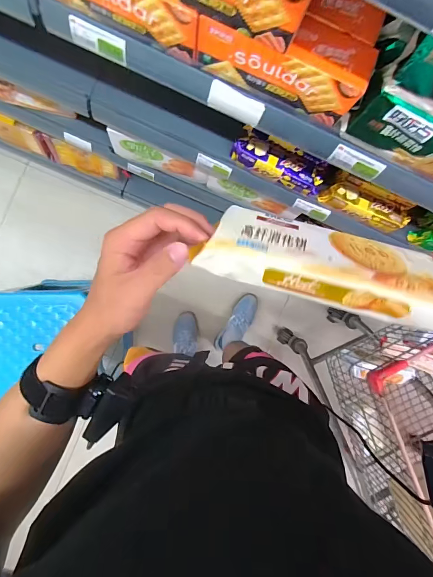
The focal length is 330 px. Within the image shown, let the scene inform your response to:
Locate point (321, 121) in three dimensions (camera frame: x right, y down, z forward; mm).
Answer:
(148, -236, 469)

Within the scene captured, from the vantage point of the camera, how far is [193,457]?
0.422 metres

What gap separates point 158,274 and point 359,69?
36.1 cm

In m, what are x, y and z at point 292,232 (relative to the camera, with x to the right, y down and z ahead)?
(0.061, -0.045, 0.266)

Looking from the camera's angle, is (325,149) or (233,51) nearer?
(233,51)

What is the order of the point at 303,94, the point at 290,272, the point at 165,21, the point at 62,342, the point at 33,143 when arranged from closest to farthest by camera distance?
the point at 290,272
the point at 62,342
the point at 165,21
the point at 303,94
the point at 33,143

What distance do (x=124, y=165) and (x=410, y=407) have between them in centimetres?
109.0

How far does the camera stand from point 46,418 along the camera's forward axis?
11.27 inches

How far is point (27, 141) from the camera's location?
1055 mm

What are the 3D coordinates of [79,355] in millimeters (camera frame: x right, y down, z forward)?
(-117, 57, 284)

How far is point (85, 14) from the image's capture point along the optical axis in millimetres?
435

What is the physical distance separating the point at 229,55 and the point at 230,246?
30.9 centimetres

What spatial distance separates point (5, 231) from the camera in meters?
1.226

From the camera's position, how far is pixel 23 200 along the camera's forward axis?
49.23 inches

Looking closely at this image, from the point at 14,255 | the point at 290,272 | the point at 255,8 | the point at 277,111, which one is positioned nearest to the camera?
the point at 290,272

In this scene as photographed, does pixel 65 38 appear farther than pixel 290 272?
Yes

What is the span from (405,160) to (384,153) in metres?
0.030

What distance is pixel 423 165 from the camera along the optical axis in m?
0.469

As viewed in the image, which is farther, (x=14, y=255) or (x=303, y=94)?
(x=14, y=255)

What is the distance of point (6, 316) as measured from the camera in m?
0.830

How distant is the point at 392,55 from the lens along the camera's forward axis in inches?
15.81

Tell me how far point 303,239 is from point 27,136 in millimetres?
1090

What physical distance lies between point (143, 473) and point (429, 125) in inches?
21.31
